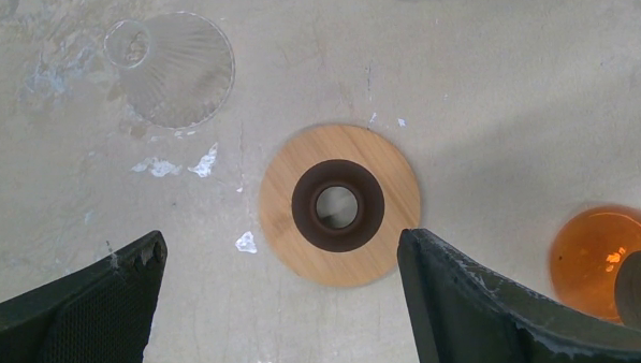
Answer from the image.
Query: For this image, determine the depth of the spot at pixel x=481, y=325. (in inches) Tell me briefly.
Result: I'd say 3.7 in.
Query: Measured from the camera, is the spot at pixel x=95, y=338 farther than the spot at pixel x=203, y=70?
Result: No
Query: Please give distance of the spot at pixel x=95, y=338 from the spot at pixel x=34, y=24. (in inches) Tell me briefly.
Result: Roughly 14.7 in.
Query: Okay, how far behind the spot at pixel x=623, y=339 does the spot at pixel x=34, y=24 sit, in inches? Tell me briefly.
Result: About 12.1 in.
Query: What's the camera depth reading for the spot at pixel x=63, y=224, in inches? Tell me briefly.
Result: Around 14.8 in.
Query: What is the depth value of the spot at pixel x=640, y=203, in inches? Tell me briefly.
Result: Its depth is about 13.2 in.
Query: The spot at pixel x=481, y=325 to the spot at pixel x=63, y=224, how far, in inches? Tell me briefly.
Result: I'd say 14.6 in.
